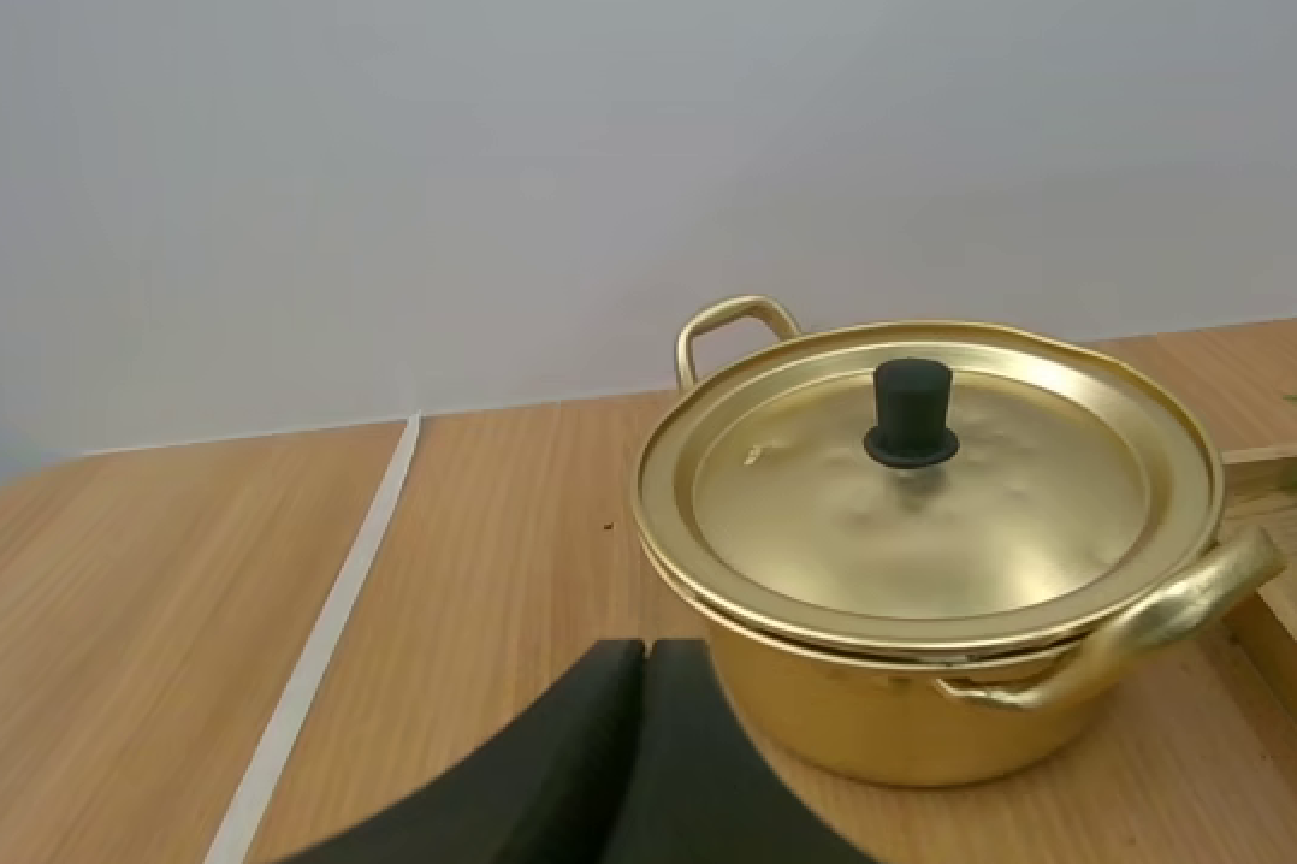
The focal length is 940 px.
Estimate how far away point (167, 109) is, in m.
0.405
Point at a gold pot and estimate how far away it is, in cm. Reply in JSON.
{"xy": [934, 530], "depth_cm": 25.1}
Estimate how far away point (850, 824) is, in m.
0.262
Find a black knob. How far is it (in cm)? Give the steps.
Pixel: (913, 388)
Opposite edges: (911, 359), (911, 468)
Span in pixels = 468 − 359 = 109 px
Physical span ≈ 3.2 cm
Distance = focal length × physical span / span in pixels = 940 × 3.2 / 109 = 27.6 cm
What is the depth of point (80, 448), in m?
0.493
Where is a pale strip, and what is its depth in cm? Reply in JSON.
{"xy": [239, 826], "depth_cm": 28.0}
